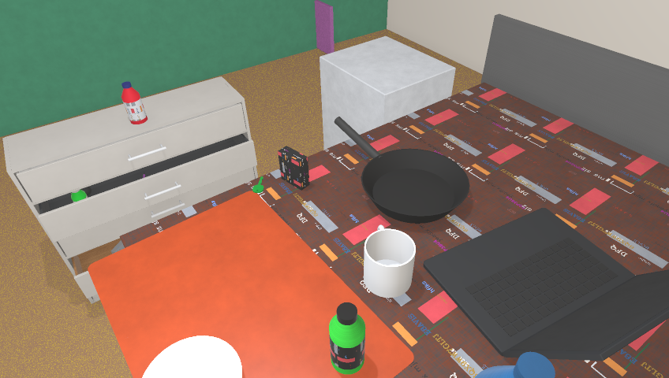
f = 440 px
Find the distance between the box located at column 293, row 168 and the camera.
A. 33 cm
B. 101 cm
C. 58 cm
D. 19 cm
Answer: B
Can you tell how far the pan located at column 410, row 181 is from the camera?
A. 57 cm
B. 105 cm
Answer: B
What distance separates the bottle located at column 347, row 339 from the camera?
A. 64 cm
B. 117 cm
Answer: A
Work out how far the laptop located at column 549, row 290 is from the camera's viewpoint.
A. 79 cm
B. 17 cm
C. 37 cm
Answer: A
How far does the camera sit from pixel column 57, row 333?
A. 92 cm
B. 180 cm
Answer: B
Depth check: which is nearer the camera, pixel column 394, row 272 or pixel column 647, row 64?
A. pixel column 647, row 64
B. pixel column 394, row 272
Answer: B
